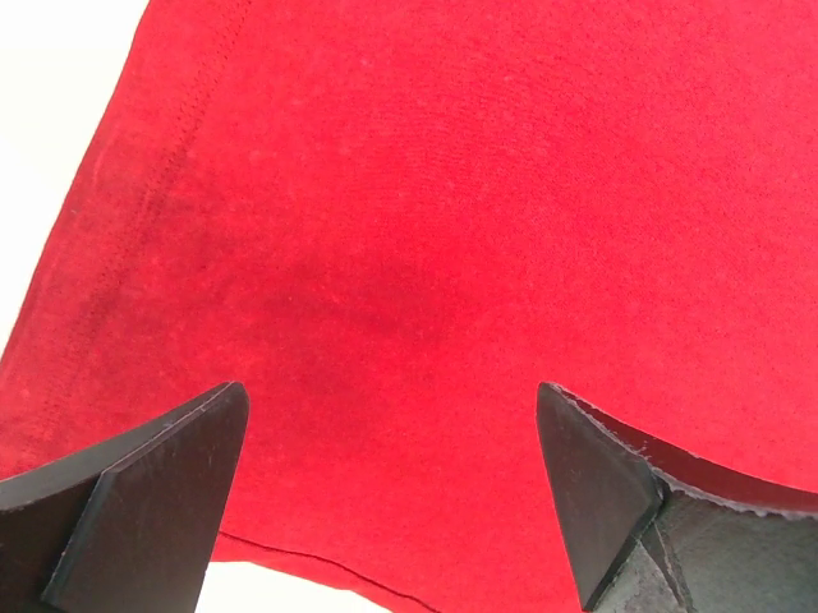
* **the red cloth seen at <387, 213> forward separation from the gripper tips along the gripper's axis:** 3.4in
